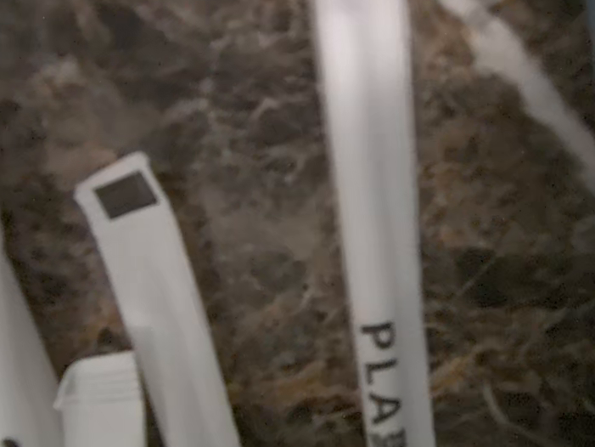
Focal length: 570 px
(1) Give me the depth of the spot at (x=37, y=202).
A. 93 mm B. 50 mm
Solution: A. 93 mm
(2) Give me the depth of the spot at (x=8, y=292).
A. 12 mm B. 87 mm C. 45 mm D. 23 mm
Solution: B. 87 mm
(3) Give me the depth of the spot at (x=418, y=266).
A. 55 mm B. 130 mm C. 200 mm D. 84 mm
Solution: D. 84 mm
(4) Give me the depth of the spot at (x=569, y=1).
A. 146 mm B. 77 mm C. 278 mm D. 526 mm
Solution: B. 77 mm
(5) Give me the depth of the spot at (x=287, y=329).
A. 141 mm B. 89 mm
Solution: B. 89 mm
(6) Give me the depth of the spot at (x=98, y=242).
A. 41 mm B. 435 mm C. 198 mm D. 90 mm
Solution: D. 90 mm
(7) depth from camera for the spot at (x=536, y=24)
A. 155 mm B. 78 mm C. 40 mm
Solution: B. 78 mm
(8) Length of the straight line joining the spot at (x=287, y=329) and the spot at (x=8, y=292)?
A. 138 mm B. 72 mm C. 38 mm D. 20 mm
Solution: C. 38 mm
